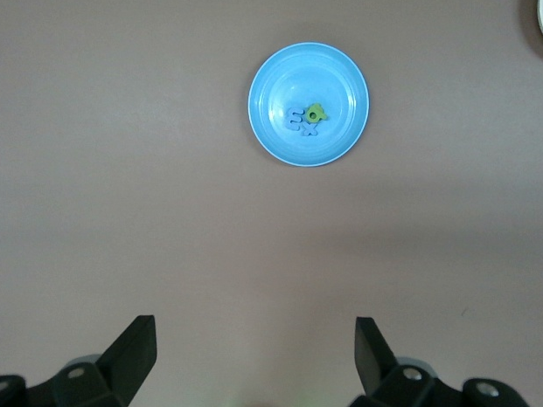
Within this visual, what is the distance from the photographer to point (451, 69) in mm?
567

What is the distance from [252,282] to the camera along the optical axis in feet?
2.111

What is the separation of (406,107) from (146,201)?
0.490 meters

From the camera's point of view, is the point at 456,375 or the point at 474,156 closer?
the point at 474,156

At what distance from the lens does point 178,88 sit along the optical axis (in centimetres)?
58.8

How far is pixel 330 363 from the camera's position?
26.26 inches

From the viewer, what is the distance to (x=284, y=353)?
2.186 feet

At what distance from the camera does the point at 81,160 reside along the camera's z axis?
0.615 metres

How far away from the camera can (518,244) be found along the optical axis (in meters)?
0.614

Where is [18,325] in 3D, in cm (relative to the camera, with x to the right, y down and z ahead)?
(-50.5, 24.4, 67.6)

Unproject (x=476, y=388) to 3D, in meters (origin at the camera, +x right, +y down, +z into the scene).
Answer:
(0.059, 0.053, 0.095)

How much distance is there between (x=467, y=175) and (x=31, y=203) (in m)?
0.798

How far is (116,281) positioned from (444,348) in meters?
0.654

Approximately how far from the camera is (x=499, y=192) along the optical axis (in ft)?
1.964

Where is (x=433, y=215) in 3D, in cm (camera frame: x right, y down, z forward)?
(29.4, 2.2, 61.0)

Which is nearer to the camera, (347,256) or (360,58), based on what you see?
(360,58)

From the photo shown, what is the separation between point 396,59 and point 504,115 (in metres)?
0.212

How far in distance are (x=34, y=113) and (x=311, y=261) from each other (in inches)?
22.22

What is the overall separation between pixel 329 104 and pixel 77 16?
449 mm

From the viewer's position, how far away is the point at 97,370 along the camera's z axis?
107 millimetres
